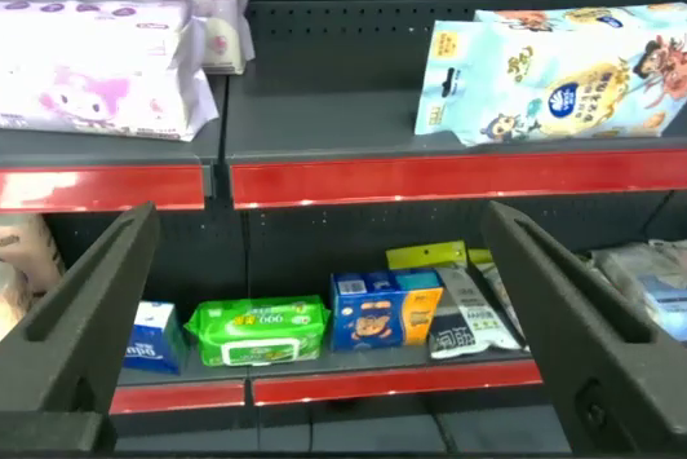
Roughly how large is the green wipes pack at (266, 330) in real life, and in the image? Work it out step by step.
True size ≈ 18.3 cm
Endpoints: (194, 334), (325, 328)
Apparent size = √((325 − 194)² + (334 − 328)²) = 131 px
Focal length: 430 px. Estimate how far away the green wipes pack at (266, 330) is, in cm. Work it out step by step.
Depth = focal length × true size ÷ apparent size = 430 × 18.3 ÷ 131 = 60.1 cm
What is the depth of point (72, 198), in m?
0.362
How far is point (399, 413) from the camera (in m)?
0.971
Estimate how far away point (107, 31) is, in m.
0.329
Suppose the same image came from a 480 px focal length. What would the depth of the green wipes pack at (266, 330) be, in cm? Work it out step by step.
Depth = focal length × true size ÷ apparent size = 480 × 18.3 ÷ 131 = 67.1 cm
